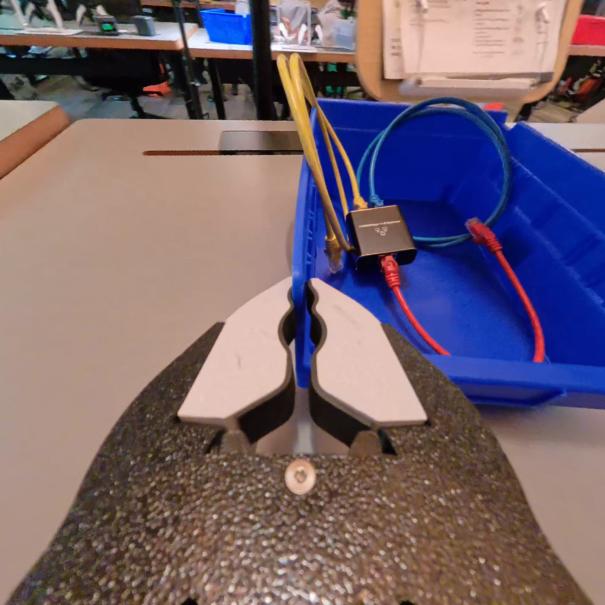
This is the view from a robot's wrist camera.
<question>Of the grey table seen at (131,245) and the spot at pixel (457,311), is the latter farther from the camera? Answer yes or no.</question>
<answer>no</answer>
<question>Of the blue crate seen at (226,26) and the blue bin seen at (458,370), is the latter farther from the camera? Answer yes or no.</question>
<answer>no</answer>
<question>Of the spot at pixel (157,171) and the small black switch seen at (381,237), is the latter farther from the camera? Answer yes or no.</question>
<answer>no</answer>
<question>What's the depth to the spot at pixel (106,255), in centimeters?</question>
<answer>25.2 cm</answer>
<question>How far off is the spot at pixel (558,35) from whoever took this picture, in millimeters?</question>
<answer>370 mm</answer>
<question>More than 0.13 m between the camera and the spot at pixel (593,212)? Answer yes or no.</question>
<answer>yes</answer>
